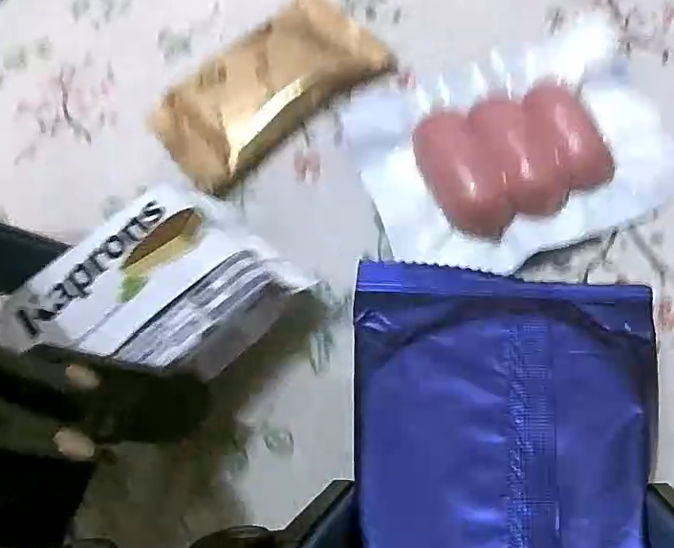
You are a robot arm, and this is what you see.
Input: Depth to the spot at pixel column 450, row 244, please. Reply in plain English.
Output: Approximately 20.2 centimetres.
Input: I want to know how far the spot at pixel column 171, row 264 is from the spot at pixel column 69, row 412. Reply in plain English.
Output: Roughly 6.7 centimetres.
Input: please estimate depth for the spot at pixel column 171, row 264
Reply in plain English.
Output: About 18.4 centimetres.
Input: quick check: the spot at pixel column 363, row 471 or the spot at pixel column 220, row 196 closer to cam? Reply in plain English.
Output: The spot at pixel column 363, row 471 is closer to the camera.
